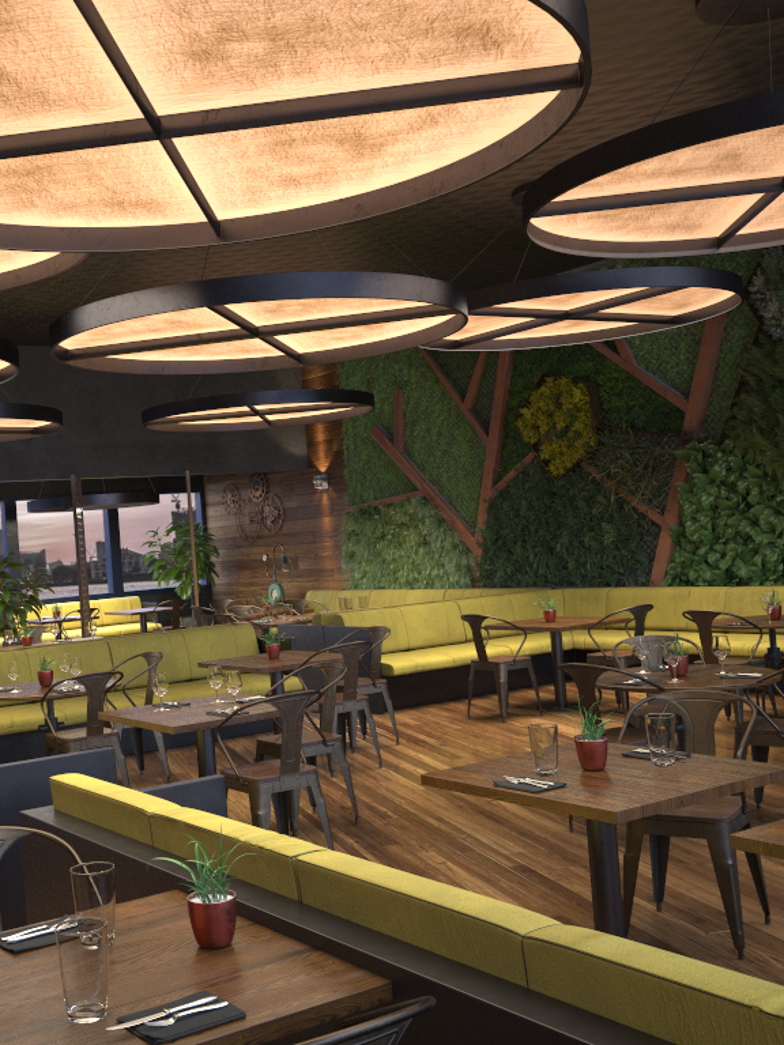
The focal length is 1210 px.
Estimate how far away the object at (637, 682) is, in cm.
648.8
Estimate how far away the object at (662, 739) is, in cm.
429.7
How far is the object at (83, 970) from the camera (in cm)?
234.8
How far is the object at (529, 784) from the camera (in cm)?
414.8
